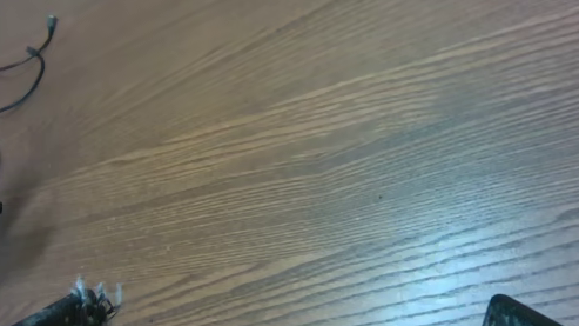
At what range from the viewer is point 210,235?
0.37 m

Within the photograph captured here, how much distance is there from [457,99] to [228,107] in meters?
0.24

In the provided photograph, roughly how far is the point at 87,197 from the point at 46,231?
72 millimetres

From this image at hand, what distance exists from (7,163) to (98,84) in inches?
7.60

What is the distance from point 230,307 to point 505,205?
0.23 metres

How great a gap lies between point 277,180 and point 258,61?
0.16 m

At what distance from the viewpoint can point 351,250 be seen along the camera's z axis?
0.30m

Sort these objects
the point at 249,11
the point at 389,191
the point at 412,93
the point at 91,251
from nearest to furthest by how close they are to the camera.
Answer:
the point at 389,191 < the point at 412,93 < the point at 91,251 < the point at 249,11

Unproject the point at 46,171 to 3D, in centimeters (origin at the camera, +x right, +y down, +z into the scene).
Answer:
(-34.1, 1.2, 54.1)

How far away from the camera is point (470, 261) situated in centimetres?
25.7

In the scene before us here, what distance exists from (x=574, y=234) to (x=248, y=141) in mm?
285

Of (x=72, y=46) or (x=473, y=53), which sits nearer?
(x=473, y=53)

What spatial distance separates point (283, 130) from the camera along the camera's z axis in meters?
0.38

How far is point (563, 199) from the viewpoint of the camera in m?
0.25

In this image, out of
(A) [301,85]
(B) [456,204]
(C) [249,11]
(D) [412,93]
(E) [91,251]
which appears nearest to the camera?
(B) [456,204]

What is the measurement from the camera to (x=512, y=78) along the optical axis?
11.81 inches

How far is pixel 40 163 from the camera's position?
0.56 metres

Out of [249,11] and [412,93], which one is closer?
[412,93]

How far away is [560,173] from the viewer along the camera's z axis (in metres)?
0.26

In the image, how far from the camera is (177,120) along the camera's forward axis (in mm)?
461

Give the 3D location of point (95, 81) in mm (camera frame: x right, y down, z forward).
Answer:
(-294, -123, 588)

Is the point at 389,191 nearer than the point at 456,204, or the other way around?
the point at 456,204

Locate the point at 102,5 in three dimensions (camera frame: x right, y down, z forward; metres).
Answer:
(-0.334, -0.282, 0.695)
